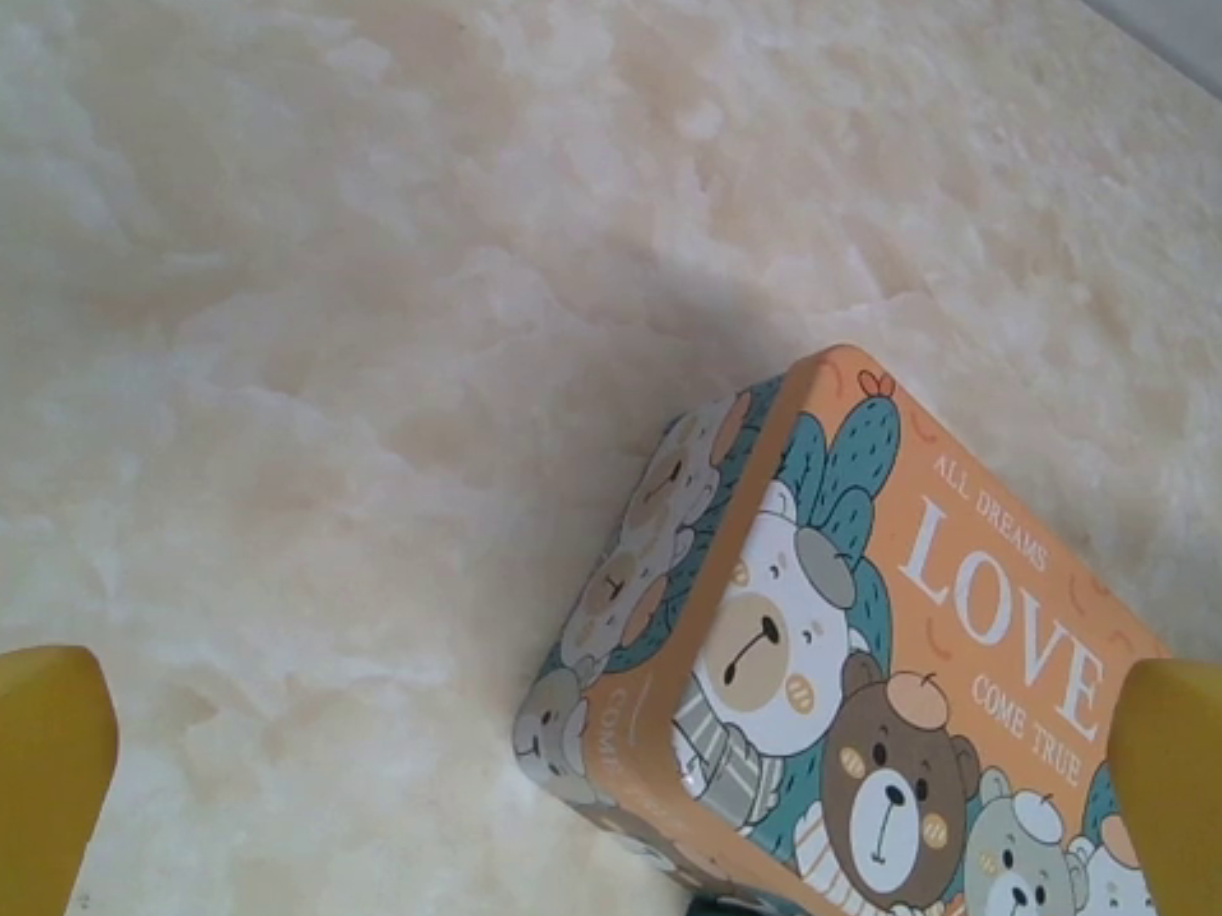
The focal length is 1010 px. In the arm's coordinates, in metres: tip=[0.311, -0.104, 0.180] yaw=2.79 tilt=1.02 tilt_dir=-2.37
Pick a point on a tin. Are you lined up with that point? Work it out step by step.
Tin: pixel (873, 664)
Where the gripper would land, going straight down: (172, 747)
Gap right in the image ≈ 0.140 m
Gap up in the image ≈ 0.021 m
Image right, in the arm's axes = (cos(yaw), sin(yaw)) = (cos(2.79), sin(2.79)) = (-0.939, 0.344)
Image up, in the arm's axes = (-sin(yaw), cos(yaw)) = (-0.344, -0.939)
Move = gap right * image right + gap up * image up = 0.140 * (-0.939, 0.344) + 0.021 * (-0.344, -0.939) = (-0.139, 0.028) m
Goal = tip + move = (0.311, -0.104) + (-0.139, 0.028) = (0.172, -0.076) m
Distance to move = sqrt((-0.139)^2 + 0.028^2) = 0.142 m
Lined up (within 0.02 m)? 0.142 >= 0.02, so no
